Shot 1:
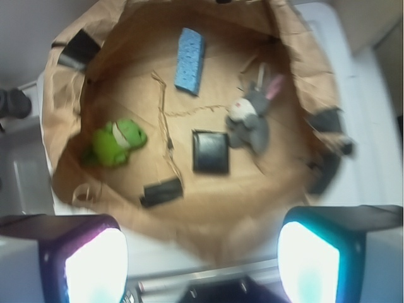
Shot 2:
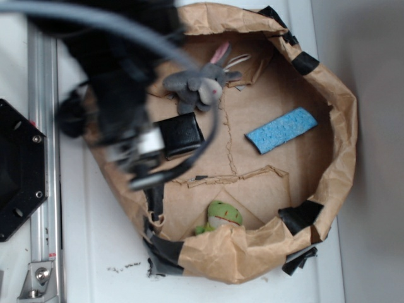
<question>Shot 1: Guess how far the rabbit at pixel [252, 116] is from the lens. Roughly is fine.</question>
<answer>204 millimeters</answer>
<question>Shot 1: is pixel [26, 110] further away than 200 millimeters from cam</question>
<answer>yes</answer>
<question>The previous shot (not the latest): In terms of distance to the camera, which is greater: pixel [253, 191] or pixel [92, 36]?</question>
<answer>pixel [253, 191]</answer>
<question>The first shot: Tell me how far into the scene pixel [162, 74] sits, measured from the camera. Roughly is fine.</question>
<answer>265 millimeters</answer>
